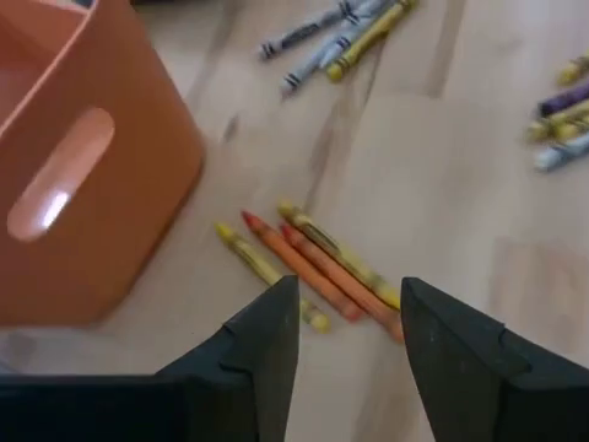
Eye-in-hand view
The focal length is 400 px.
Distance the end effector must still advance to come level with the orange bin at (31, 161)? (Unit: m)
~0.046 meters
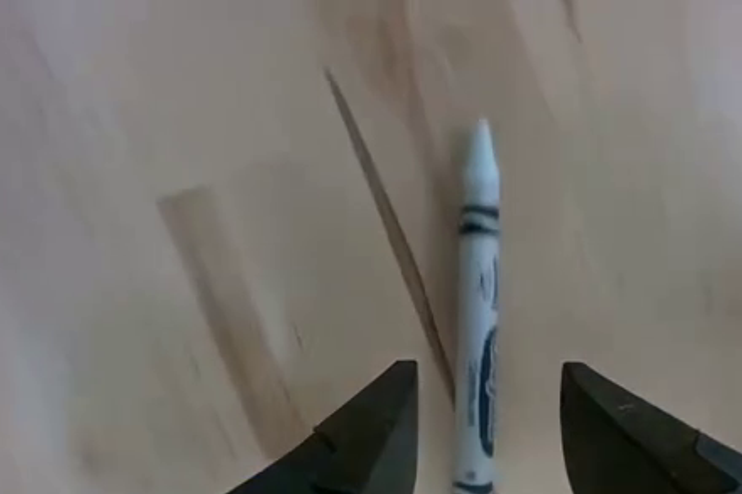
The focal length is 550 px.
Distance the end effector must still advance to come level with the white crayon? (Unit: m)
~0.013 meters
